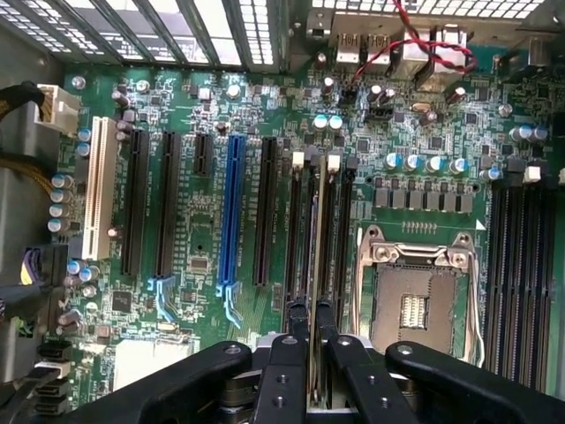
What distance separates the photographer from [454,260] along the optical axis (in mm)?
207

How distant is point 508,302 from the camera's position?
0.208m

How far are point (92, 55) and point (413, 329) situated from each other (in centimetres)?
25.7

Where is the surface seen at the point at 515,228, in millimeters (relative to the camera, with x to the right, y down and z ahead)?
(143, 8, 210)

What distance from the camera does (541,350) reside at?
0.688 ft

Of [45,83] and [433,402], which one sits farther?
[45,83]

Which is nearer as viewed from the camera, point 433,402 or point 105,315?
point 433,402

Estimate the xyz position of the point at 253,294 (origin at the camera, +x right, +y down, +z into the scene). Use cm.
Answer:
(-1.7, 4.9, 21.6)

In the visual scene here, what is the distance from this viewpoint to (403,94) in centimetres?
21.7

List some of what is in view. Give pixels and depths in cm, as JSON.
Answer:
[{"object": "CPU socket", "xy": [414, 300], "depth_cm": 21.2}]

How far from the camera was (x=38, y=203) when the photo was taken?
211mm

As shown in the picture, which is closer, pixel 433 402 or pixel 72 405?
pixel 433 402

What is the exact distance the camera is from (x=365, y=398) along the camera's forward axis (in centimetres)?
7.7

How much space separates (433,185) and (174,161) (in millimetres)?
160

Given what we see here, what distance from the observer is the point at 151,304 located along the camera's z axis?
217mm

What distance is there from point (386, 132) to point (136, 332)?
0.201 meters

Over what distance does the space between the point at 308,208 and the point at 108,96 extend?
0.478 ft

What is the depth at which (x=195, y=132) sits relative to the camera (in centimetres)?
21.9
